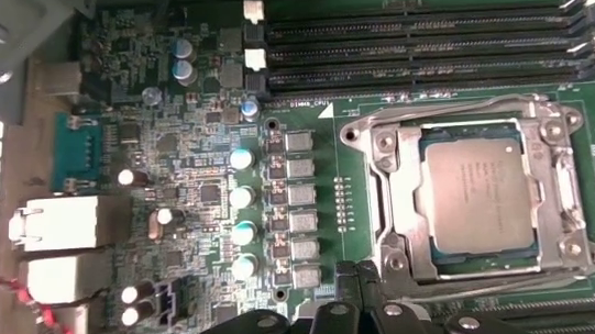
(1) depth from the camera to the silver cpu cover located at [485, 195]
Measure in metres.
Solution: 0.17 metres or so.
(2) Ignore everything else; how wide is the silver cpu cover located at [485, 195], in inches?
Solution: I'd estimate 3 inches.
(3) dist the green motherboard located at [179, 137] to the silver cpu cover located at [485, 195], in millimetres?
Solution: My estimate is 124 millimetres.
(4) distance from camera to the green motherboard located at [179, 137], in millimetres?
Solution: It's about 179 millimetres away.
